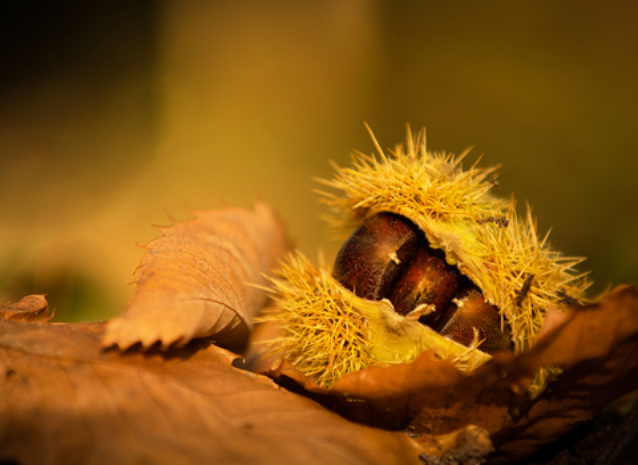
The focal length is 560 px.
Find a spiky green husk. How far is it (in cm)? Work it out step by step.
Pixel: (449, 229)
Opposite edges: (266, 316), (545, 237)
Apparent size = sqrt((545 - 266)**2 + (316 - 237)**2) = 290 px
Real size ~ 6.6 cm
Distance = focal length * real size / apparent size = 560 * 6.6 / 290 = 12.7 cm
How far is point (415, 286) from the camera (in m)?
0.127
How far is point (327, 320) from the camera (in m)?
0.126
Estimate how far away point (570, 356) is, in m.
0.097
